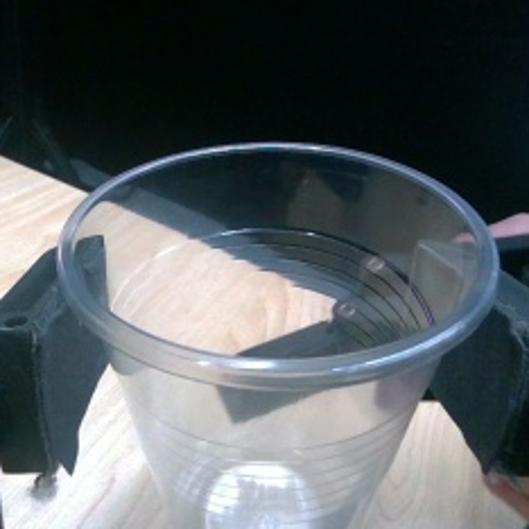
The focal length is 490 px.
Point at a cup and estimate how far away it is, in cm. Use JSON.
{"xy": [304, 263], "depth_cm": 12.1}
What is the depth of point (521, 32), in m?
0.750
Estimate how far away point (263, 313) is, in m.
0.127
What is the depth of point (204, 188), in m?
0.109
